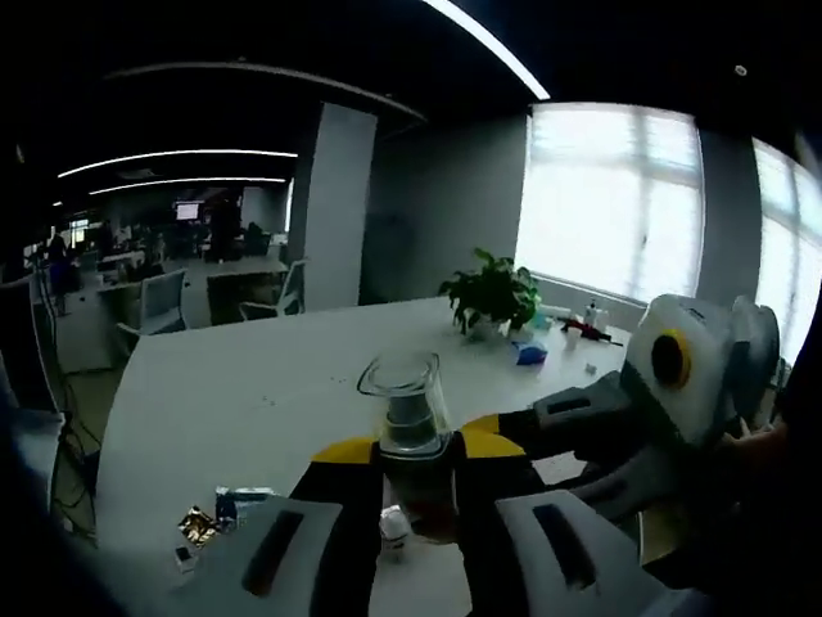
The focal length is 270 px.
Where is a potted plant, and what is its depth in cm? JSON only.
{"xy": [492, 296], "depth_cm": 101.3}
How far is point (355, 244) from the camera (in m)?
3.128
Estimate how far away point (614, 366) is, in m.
0.900
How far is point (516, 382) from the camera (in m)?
0.773
